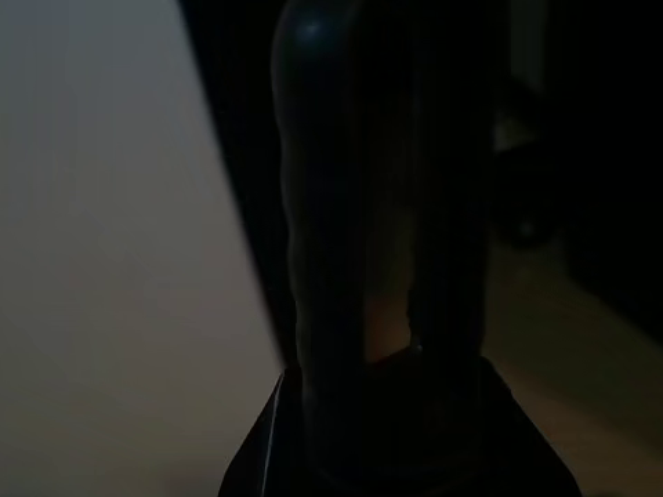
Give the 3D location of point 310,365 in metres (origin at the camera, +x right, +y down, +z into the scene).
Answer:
(-0.003, 0.014, 0.068)

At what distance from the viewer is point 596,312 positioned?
2.679 feet

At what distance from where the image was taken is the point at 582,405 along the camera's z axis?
0.849 meters

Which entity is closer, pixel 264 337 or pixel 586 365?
pixel 264 337

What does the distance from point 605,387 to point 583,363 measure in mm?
54

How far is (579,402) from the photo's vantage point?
2.785 ft

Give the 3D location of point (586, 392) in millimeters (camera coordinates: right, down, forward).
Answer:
(389, 220, 842)

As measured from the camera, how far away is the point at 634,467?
34.03 inches

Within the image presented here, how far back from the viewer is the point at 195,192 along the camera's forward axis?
15.23 inches

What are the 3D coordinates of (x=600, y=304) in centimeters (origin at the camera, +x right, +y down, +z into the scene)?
(39.5, 8.2, 81.4)

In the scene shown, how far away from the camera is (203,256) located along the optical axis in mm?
417

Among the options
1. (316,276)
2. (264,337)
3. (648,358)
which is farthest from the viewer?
(648,358)

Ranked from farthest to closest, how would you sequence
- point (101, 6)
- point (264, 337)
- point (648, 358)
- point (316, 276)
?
point (648, 358) → point (264, 337) → point (101, 6) → point (316, 276)

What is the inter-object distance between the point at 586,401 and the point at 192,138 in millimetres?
748

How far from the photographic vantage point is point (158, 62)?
0.337 metres

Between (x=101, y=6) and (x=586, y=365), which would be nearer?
(x=101, y=6)

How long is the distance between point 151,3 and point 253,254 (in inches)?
6.83

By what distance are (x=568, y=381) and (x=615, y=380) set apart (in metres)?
0.069

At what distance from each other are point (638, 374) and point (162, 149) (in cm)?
77.5

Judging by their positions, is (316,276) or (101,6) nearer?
(316,276)

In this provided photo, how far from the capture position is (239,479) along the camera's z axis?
7.0 centimetres

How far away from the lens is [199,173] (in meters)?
0.377

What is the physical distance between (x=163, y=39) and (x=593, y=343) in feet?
2.437
